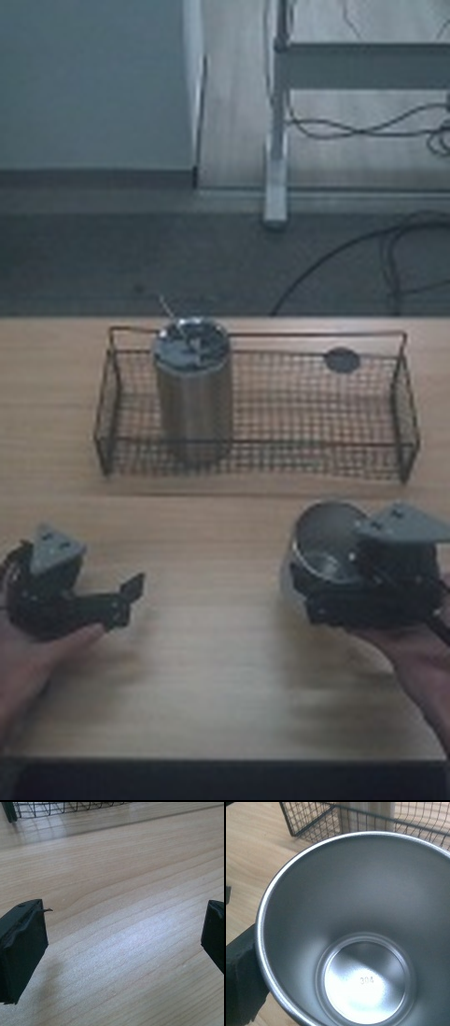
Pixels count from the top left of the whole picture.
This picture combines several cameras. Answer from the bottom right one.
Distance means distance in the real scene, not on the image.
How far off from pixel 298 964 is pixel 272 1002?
13.7 cm

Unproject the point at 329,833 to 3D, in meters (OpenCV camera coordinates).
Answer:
(-0.013, -0.145, 0.365)

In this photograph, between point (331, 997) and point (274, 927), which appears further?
point (331, 997)

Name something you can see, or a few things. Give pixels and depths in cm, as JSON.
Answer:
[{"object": "steel cup", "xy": [382, 932], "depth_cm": 11.0}]

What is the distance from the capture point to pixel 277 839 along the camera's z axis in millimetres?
376

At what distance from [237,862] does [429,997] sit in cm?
35.9

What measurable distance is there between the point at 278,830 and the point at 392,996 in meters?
0.39

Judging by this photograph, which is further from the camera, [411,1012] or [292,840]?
[292,840]

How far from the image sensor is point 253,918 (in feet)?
0.89

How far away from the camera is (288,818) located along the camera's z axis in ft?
1.11

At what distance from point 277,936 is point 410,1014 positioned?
0.07 meters

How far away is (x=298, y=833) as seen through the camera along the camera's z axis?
1.196 ft

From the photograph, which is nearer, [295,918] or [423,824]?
[295,918]

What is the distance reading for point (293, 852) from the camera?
34.5cm

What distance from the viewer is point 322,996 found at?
0.10 meters

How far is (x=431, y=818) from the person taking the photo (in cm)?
35.7

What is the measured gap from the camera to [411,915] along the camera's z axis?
9.5 cm

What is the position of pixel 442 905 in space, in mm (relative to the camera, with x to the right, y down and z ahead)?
(45, -4, 83)
